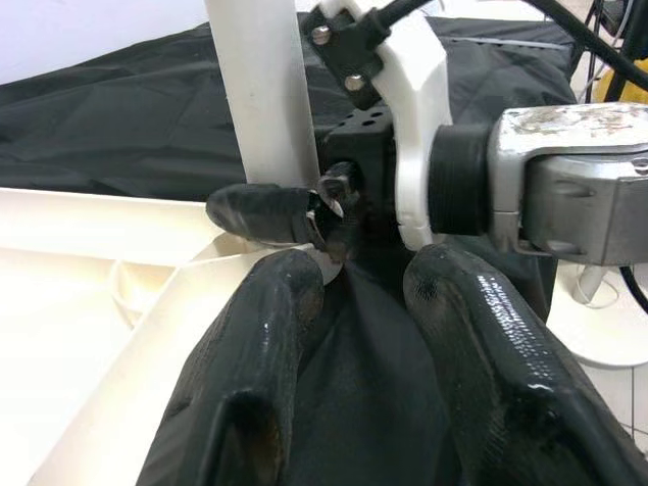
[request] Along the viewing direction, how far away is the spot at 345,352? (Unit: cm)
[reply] ~18.6 cm
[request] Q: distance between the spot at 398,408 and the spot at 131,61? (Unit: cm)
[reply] ~54.4 cm
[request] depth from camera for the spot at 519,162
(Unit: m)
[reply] ~0.132 m
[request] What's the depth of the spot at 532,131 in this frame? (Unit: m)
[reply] ~0.137 m
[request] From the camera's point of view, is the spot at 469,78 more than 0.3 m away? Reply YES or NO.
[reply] YES
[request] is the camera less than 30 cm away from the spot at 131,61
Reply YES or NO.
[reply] NO
